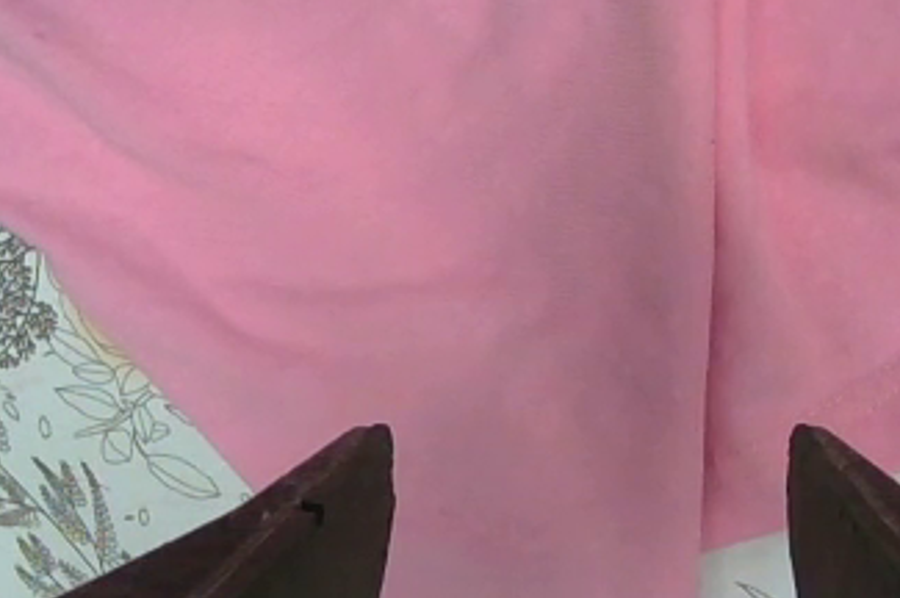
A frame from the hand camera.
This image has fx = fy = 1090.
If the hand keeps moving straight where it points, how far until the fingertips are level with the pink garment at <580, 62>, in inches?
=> 4.5in
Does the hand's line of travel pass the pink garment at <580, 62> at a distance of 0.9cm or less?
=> no
